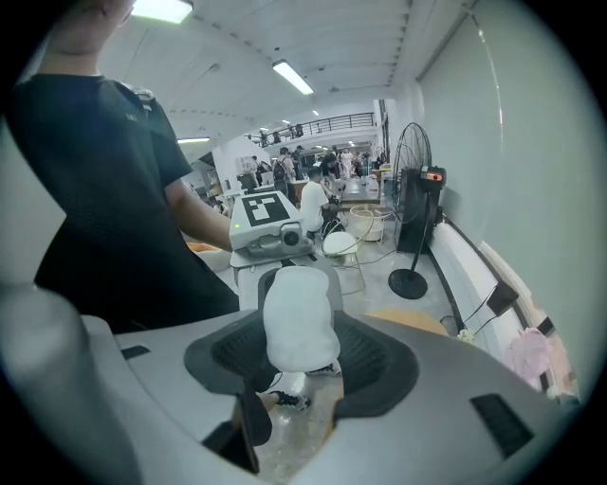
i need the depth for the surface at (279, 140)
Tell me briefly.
5.3m.
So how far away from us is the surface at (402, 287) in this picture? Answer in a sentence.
The surface at (402, 287) sits about 1.2m away.
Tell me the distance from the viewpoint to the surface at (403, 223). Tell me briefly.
1.5m, roughly.
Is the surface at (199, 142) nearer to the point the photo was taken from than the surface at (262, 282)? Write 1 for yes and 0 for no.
0
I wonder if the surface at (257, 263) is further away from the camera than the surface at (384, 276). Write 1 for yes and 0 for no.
0
